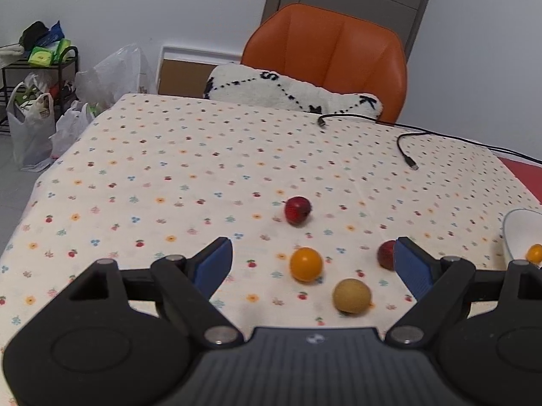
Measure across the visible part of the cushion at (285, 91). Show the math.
Real size ≈ 47.8 cm
Edge pixels: (207, 78), (382, 108)
Apparent size = √((382 − 207)² + (108 − 78)²) = 178 px
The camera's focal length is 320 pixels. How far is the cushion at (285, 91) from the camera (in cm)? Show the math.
Depth = focal length × real size / apparent size = 320 × 47.8 / 178 = 85.9 cm
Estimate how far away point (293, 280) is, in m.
0.23
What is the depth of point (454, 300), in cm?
7.3
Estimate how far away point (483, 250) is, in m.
0.32
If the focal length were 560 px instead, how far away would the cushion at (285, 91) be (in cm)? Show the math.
Depth = focal length × real size / apparent size = 560 × 47.8 / 178 = 150.4 cm
